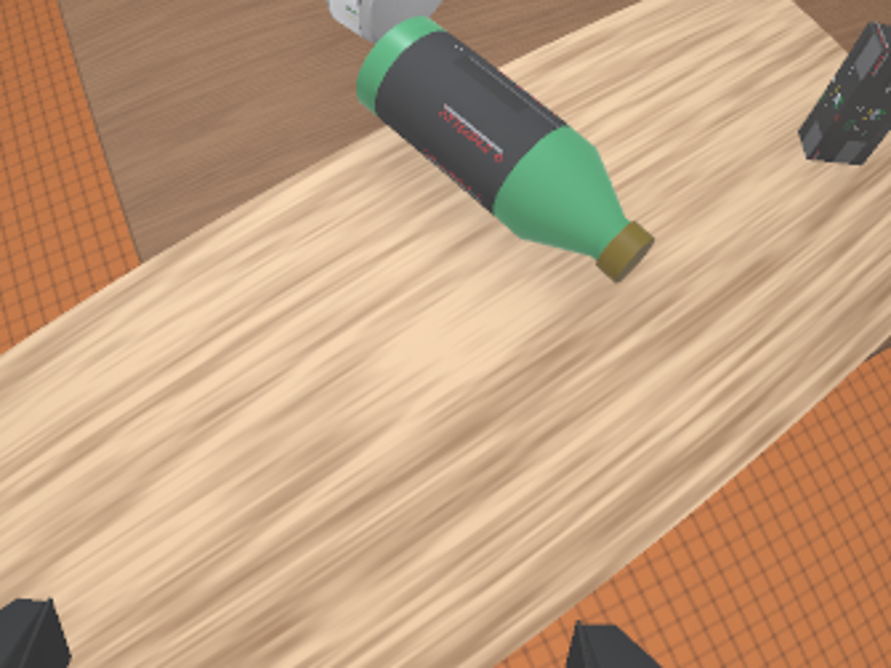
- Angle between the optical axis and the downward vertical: 25 degrees
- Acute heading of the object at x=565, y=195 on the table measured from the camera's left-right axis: 45 degrees
